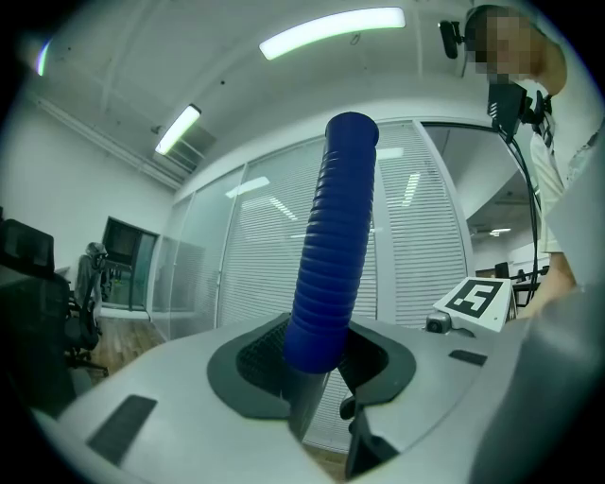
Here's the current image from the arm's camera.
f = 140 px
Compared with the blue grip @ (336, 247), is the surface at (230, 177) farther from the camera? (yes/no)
yes

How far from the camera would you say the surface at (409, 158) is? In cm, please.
Depth: 79.9 centimeters.

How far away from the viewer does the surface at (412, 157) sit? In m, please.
Around 0.791 meters.

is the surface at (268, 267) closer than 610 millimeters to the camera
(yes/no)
no

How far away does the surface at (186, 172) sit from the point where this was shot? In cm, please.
It's 252.0 centimeters away.

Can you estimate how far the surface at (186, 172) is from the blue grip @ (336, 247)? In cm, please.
Best guess: 402.0 centimeters.

